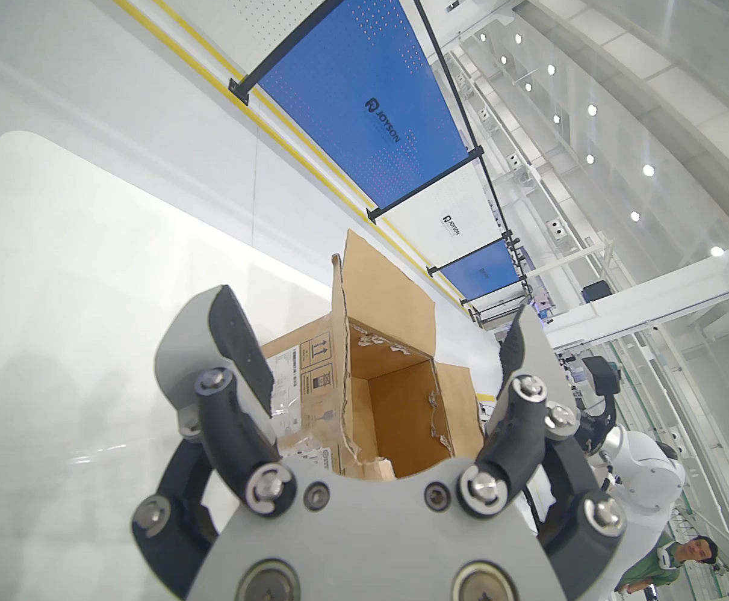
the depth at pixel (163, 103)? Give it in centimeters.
Approximately 125.9 centimeters.
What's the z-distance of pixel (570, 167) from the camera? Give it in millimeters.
Roughly 7499 millimeters from the viewpoint.
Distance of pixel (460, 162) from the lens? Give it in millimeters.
Depth: 2389 millimeters.
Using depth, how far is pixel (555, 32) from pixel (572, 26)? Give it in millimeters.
~896 millimeters
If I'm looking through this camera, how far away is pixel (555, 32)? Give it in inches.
That's 278.9 inches.
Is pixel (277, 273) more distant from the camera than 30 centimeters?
yes
